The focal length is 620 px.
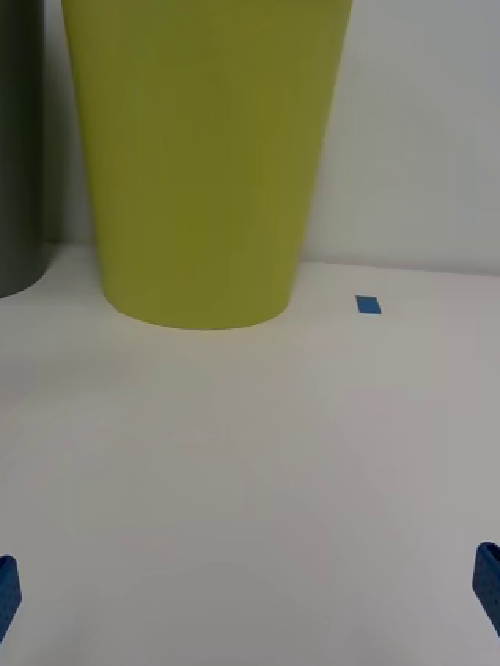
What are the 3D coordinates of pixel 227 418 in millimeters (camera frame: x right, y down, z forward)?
(-13, 50, 356)

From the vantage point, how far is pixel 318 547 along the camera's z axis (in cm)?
26.8

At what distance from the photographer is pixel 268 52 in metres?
0.38

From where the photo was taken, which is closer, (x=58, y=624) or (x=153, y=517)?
(x=58, y=624)

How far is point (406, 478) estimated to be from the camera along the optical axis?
31.9 centimetres

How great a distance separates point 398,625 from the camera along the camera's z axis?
9.20 inches

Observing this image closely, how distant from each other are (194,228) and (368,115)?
227 millimetres

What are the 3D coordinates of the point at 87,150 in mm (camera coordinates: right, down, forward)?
(-113, -126, 440)

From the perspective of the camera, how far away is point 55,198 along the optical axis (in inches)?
22.74

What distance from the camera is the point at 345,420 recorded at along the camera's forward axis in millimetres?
367

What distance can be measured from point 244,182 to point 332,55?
0.10 m

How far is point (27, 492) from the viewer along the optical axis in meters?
0.29

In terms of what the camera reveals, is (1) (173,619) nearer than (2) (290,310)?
Yes

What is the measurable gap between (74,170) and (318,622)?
460 mm

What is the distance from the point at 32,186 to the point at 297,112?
0.700 feet

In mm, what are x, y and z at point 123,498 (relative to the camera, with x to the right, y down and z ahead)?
(-60, 79, 287)

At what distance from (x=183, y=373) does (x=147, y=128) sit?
154 millimetres

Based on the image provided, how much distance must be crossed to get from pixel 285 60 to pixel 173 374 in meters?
0.20

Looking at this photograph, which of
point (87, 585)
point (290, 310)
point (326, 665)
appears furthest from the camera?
point (290, 310)

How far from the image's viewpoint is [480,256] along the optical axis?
615 mm

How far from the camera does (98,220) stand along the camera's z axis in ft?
1.52

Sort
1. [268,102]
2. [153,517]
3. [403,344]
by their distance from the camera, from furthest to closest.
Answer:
[403,344]
[268,102]
[153,517]

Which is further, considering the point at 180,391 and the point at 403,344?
the point at 403,344
